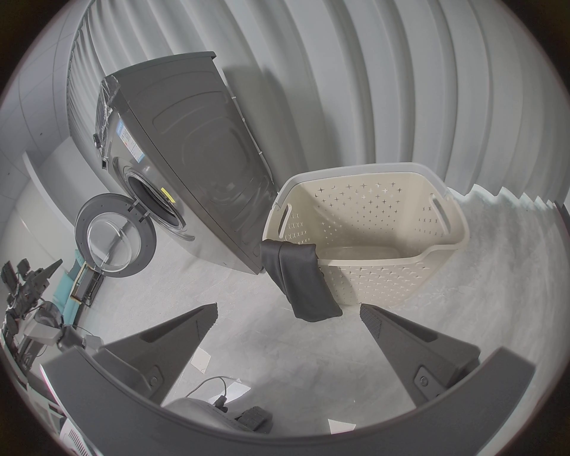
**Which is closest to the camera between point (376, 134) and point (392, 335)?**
point (392, 335)

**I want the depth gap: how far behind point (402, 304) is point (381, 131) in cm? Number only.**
12.9

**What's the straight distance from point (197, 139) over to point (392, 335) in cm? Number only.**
53.3

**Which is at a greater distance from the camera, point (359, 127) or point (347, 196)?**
point (359, 127)

